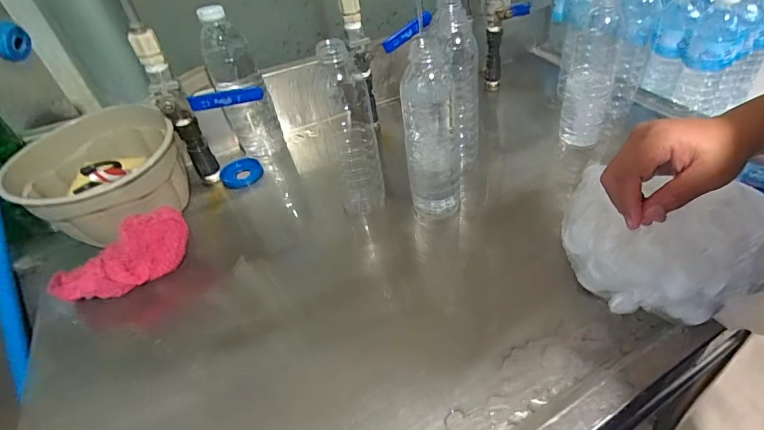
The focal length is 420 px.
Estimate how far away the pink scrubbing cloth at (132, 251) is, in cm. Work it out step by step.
Opposite edges: (50, 294), (188, 224)
Real span ≈ 16.5 cm
Span in the image = √((188 − 50)² + (294 − 224)²) = 155 px
Distance from the camera = focal length × real span ÷ span in the image = 420 × 16.5 ÷ 155 = 44.7 cm
